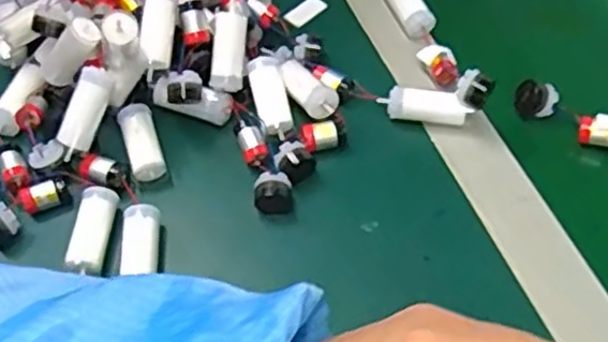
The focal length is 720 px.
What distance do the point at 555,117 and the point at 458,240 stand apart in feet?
0.375

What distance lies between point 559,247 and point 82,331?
0.888ft

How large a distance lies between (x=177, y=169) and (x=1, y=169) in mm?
104

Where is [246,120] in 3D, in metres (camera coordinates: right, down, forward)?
(-0.036, -0.031, 0.447)

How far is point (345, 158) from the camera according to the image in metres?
0.449

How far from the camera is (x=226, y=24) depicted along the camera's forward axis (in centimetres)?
45.0

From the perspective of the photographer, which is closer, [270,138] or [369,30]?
[270,138]

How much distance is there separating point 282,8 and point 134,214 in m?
0.202

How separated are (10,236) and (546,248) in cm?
31.0

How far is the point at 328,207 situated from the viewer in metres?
0.432

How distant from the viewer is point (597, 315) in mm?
402

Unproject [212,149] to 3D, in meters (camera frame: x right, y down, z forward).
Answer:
(-0.058, -0.014, 0.458)

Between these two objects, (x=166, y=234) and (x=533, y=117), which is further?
(x=533, y=117)

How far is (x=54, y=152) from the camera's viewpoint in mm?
434

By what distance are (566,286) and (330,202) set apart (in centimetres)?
14.2

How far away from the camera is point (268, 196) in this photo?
41.9cm

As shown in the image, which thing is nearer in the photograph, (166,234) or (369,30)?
(166,234)

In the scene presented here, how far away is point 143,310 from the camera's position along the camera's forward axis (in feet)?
0.981

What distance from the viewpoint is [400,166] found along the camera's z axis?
0.446m

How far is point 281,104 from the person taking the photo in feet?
1.485

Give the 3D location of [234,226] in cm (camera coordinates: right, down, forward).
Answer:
(-4.1, 3.3, 42.7)
